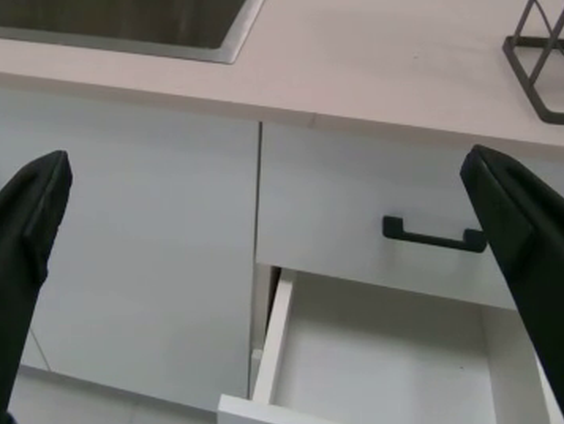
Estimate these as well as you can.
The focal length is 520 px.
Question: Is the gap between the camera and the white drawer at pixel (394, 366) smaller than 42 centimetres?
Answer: no

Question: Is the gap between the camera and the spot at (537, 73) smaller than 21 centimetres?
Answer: no

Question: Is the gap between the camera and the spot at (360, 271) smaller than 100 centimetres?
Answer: yes

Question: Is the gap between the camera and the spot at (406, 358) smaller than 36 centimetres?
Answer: no

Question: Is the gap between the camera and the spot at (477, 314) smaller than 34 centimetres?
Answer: no

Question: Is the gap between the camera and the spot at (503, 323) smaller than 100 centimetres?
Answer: yes

